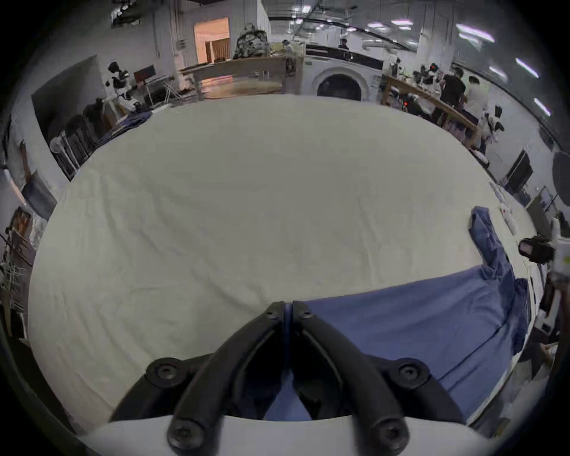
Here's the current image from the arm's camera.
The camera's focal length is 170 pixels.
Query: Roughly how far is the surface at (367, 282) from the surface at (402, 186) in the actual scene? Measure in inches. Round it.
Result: about 9 in
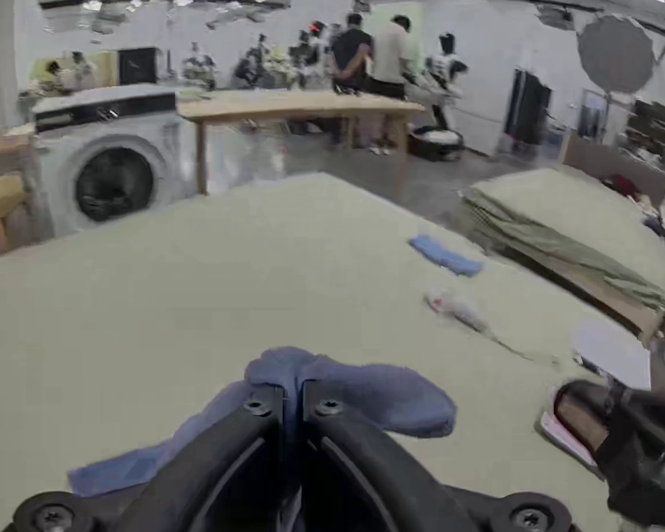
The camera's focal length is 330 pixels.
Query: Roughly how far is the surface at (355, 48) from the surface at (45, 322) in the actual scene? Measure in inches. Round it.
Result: about 138 in
